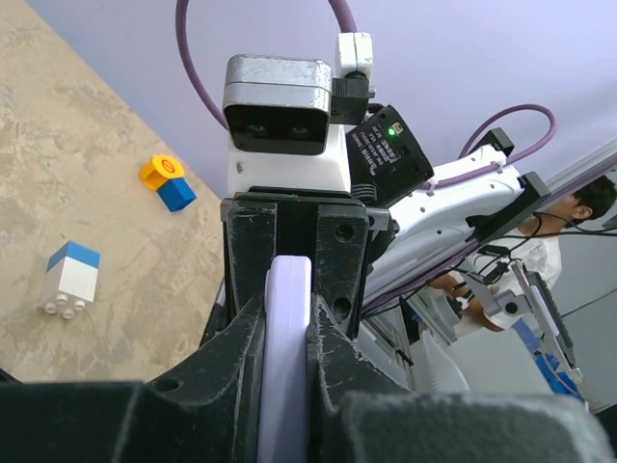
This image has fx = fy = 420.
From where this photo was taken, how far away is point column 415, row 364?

43.1 inches

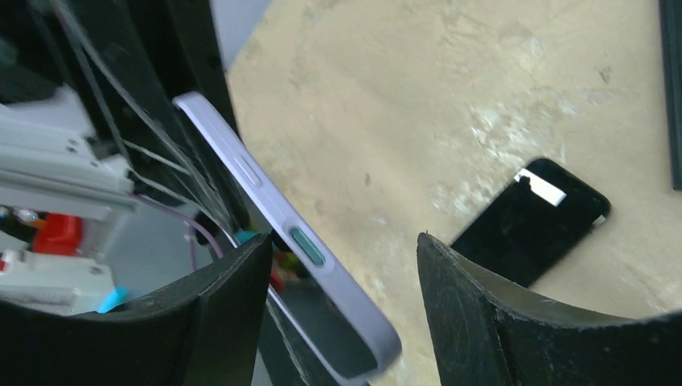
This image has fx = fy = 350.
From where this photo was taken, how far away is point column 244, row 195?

6.5 inches

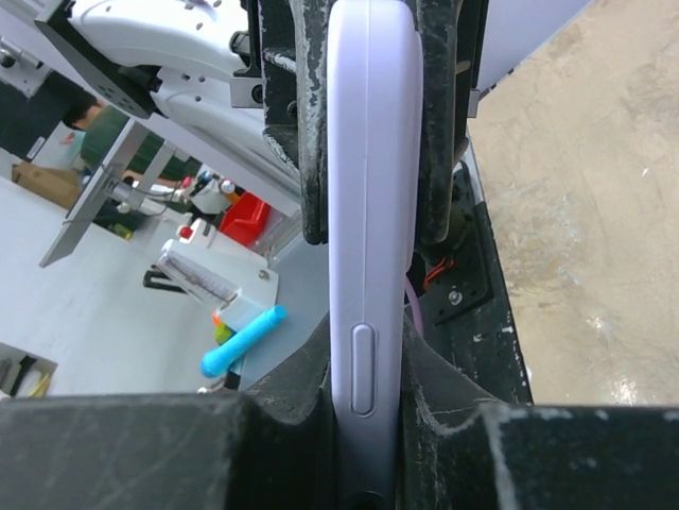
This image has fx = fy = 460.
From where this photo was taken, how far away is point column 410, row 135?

2.5 inches

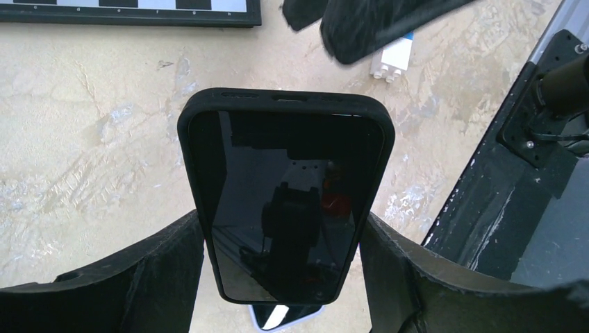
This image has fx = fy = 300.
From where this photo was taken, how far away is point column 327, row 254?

5.5 inches

